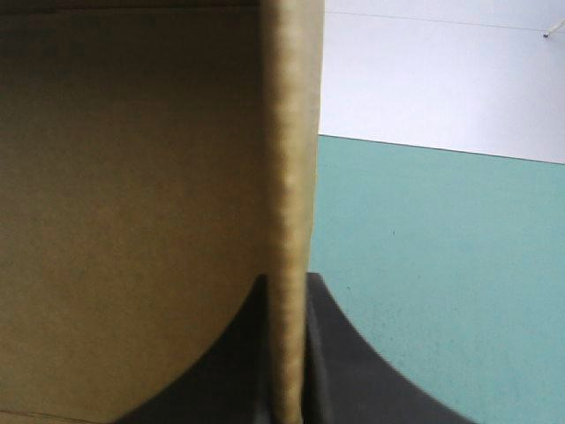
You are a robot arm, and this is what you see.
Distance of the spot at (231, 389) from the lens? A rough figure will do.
0.07 meters.
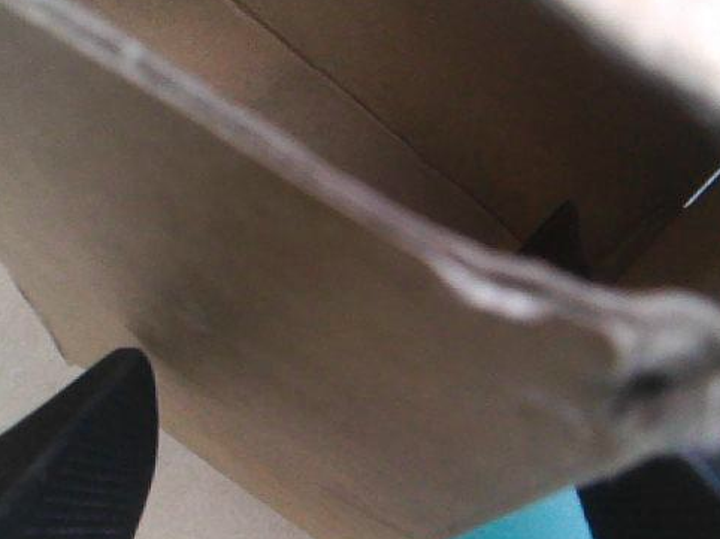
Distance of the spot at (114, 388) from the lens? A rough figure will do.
0.10 meters.
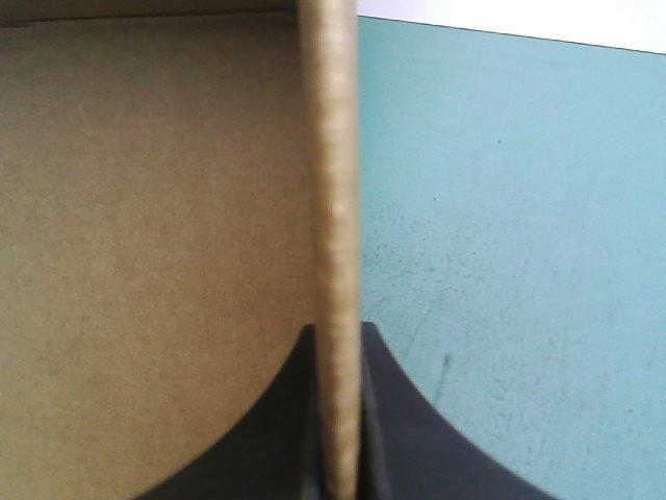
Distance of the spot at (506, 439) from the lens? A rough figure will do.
0.38 meters.
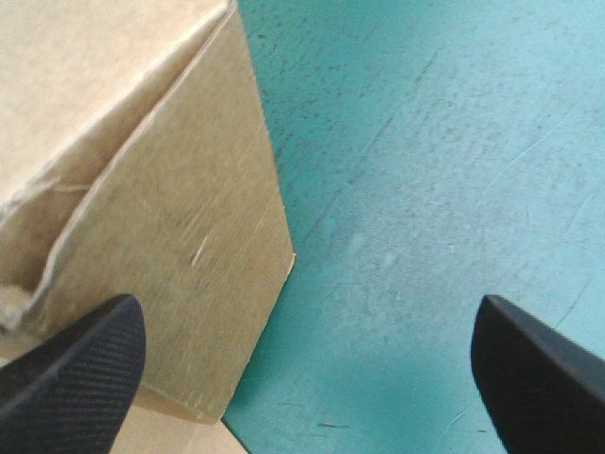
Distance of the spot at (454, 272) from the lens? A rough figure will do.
0.27 meters.
